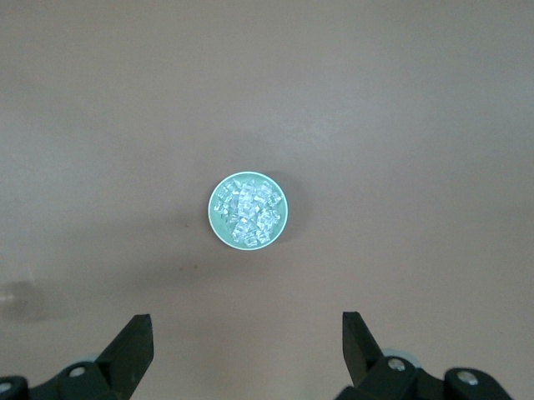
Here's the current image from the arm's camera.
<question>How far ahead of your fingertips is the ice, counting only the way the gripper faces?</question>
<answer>About 401 millimetres</answer>
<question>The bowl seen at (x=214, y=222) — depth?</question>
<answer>About 558 millimetres</answer>
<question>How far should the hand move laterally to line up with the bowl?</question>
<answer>80 millimetres left</answer>
